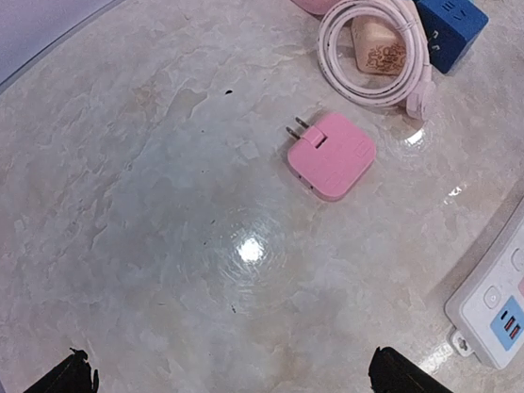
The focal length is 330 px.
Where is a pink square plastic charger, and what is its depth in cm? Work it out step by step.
Location: (335, 157)
Endpoints: (303, 131), (358, 179)
Span in pixels = sqrt((358 - 303)^2 + (179 - 131)^2) = 73 px
Physical span: about 5.8 cm
Distance from the camera = focal length * physical span / span in pixels = 330 * 5.8 / 73 = 26.2 cm
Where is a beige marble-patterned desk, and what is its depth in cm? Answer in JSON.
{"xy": [159, 227], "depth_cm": 27.9}
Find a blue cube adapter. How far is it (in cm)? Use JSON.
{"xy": [451, 16], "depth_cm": 21.9}
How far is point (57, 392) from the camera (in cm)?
7.2
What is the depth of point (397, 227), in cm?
24.8
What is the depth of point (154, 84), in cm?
31.3
